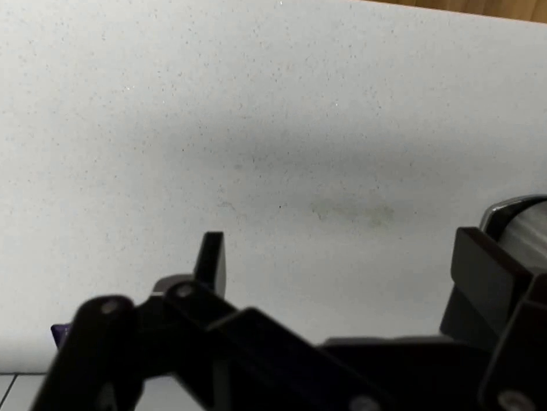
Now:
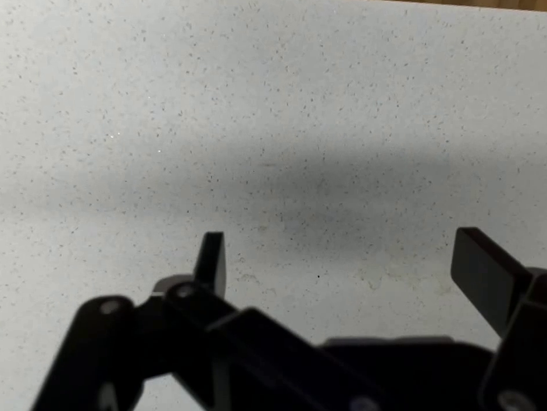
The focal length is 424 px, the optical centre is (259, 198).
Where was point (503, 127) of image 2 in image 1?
[423, 97]
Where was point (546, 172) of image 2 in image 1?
[456, 133]
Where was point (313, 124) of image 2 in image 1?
[280, 88]
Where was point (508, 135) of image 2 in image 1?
[427, 103]
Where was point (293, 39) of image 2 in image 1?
[266, 22]
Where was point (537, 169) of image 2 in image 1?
[449, 131]
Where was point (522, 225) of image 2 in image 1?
[438, 173]
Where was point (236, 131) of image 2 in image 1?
[221, 90]
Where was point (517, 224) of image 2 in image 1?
[433, 173]
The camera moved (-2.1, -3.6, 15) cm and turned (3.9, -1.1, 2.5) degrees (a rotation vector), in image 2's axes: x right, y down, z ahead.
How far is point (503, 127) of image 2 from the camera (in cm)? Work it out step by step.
Same point in image 1: (423, 97)
Lens distortion: small
With the camera's turn undone = (423, 97) rotated by (-3.9, 1.1, -2.5) degrees = (426, 119)
Disparity in x = 426 − 503 = -77 px
Pixels from centre = 426 − 259 = 167 px
Depth = (focal length × move right − pixels from centre × move ahead) ÷ disparity = (424 × (-2.1) − 167 × 15) ÷ (-77) = (-890.4 − 2505) ÷ (-77) = -3395.4 ÷ (-77) = 44.1 cm
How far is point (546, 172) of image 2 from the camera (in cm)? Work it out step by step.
Same point in image 1: (456, 133)
Lens distortion: small
With the camera's turn undone = (456, 133) rotated by (-3.9, 1.1, -2.5) degrees = (462, 153)
Disparity in x = 462 − 546 = -84 px
Pixels from centre = 462 − 259 = 203 px
Depth = (focal length × move right − pixels from centre × move ahead) ÷ disparity = (424 × (-2.1) − 203 × 15) ÷ (-84) = (-890.4 − 3045) ÷ (-84) = -3935.4 ÷ (-84) = 46.9 cm
